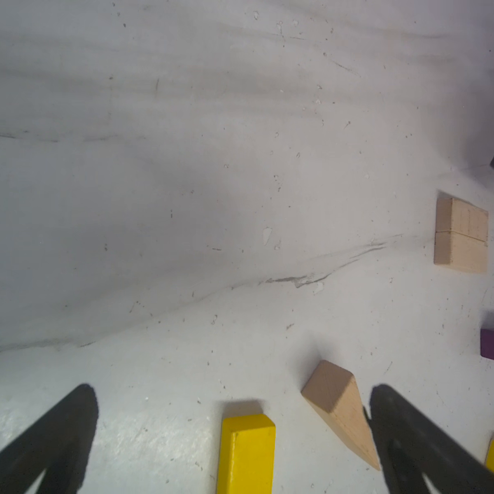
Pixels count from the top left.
Input: How far must the fingertips go to be at the rectangular block at (247, 455)?
Output: 8.7cm
